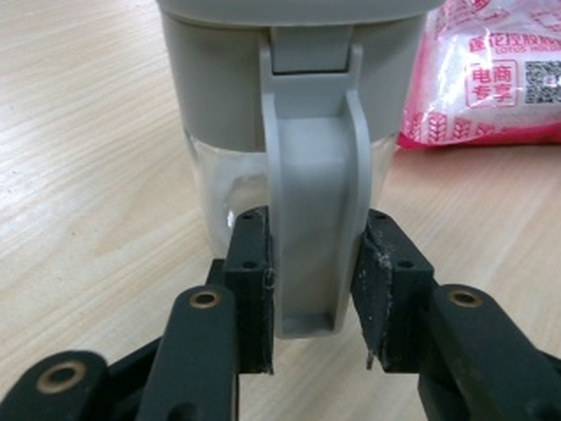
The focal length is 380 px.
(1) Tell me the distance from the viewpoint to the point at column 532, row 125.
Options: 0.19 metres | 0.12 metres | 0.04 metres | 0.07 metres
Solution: 0.19 metres
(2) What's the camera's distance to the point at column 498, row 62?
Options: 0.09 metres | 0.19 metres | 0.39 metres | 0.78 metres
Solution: 0.19 metres
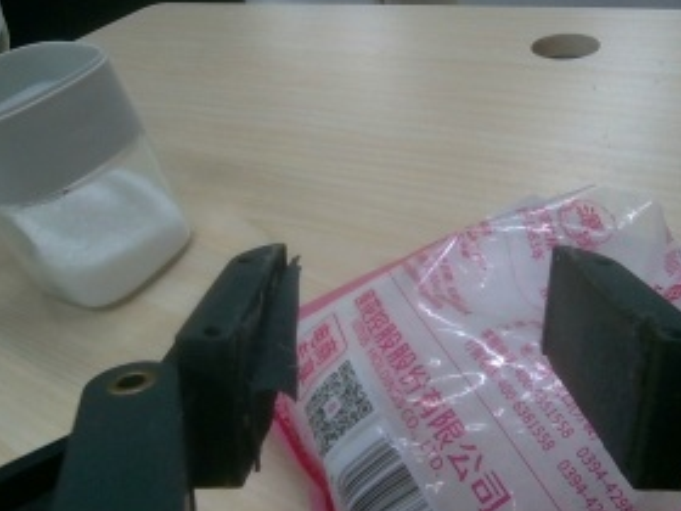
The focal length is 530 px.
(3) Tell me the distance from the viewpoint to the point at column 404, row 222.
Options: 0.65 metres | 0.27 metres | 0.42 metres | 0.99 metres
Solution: 0.27 metres
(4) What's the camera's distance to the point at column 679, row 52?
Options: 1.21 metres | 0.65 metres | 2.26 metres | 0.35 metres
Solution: 0.35 metres
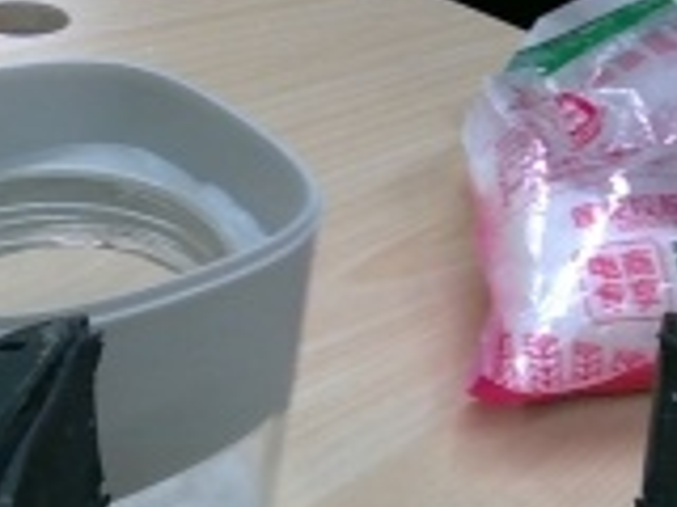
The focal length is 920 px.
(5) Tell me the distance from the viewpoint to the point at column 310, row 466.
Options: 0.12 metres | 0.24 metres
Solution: 0.24 metres
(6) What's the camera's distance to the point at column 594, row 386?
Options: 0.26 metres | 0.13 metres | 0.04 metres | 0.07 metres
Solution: 0.26 metres
